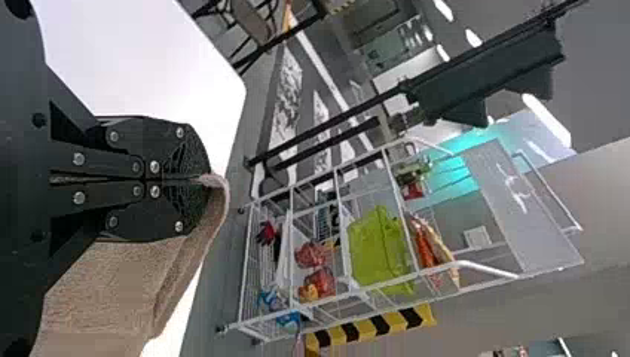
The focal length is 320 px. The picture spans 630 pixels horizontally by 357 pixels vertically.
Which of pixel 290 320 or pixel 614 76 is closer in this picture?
pixel 290 320

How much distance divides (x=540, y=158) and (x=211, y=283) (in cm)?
217.1

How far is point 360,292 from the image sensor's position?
1.229 m

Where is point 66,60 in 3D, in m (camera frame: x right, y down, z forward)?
(-0.297, -0.137, 0.374)

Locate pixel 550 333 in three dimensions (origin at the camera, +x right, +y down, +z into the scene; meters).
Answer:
(1.423, 0.967, 1.973)

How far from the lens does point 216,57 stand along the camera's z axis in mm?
694

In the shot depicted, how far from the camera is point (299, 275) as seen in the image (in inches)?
60.31

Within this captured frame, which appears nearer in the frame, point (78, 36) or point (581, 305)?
point (78, 36)

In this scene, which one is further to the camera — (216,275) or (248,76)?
(248,76)

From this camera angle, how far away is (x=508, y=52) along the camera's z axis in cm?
166.9

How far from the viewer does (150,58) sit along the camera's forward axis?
0.507 meters

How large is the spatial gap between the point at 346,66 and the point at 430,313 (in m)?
7.078

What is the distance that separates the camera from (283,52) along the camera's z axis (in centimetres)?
384.2

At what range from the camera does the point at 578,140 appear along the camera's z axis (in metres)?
4.342

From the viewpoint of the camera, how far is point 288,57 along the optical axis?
403.7 cm

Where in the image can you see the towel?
(110, 286)

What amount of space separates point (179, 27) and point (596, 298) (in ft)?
7.144

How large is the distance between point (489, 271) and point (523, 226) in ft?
1.018
